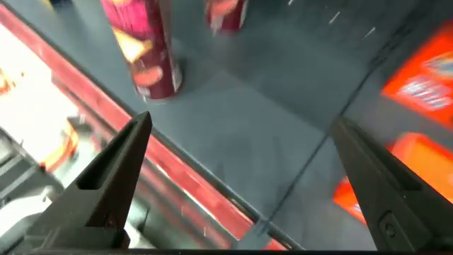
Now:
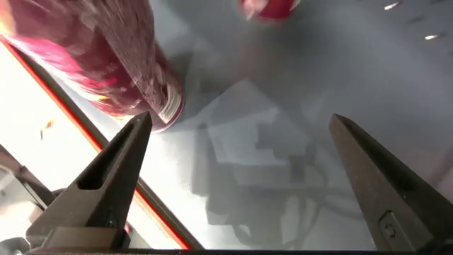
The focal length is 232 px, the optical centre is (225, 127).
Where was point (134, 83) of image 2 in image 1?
[159, 47]
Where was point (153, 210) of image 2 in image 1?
[166, 149]
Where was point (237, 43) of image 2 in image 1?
[217, 50]
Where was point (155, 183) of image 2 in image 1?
[166, 132]
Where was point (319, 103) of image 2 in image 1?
[276, 80]
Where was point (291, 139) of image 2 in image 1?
[259, 101]
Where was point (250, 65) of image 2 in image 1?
[227, 61]
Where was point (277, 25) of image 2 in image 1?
[243, 39]
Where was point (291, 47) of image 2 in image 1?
[253, 50]
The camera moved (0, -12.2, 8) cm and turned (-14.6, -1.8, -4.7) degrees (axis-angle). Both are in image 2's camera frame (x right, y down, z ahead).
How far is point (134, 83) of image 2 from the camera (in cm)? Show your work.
Match in image 1: (159, 47)
Lens distortion: small
Without the rotation = (159, 47) rotated by (14.6, 1.8, 4.7) degrees = (169, -32)
Shift in y = -32 - 83 = -115 px
Pixels from centre = -32 - 127 = -159 px
Depth = (focal length · move down - pixels from centre · move ahead) / shift = (232 · (-12.2) - (-159) · 8) / (-115) = (-2830.4 - (-1272)) / (-115) = -1558.4 / (-115) = 13.6 cm
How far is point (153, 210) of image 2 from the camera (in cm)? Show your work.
Match in image 1: (166, 149)
Lens distortion: small
Without the rotation = (166, 149) rotated by (14.6, 1.8, 4.7) degrees = (174, 85)
Shift in y = 85 - 210 = -125 px
Pixels from centre = 85 - 127 = -42 px
Depth = (focal length · move down - pixels from centre · move ahead) / shift = (232 · (-12.2) - (-42) · 8) / (-125) = (-2830.4 - (-336)) / (-125) = -2494.4 / (-125) = 20.0 cm
